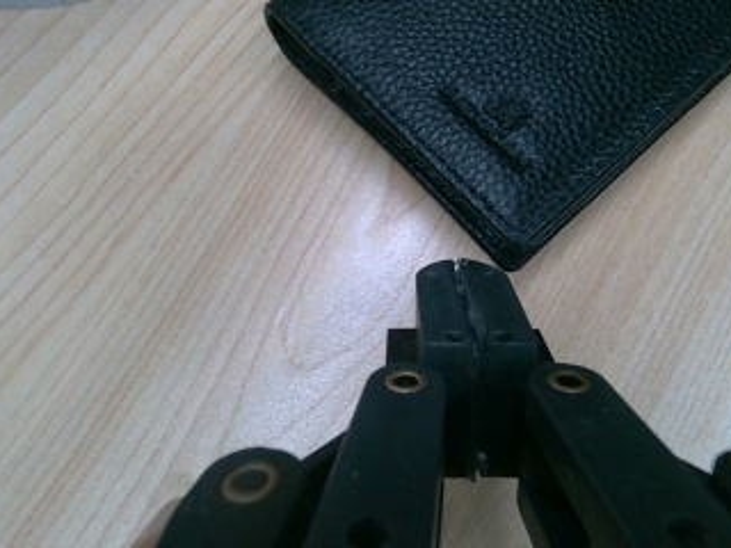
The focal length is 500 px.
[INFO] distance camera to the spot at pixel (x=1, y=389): 4.8 inches
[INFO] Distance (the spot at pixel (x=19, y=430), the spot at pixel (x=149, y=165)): 2.8 inches
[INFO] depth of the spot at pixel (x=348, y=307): 4.7 inches
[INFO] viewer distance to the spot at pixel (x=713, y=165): 4.7 inches
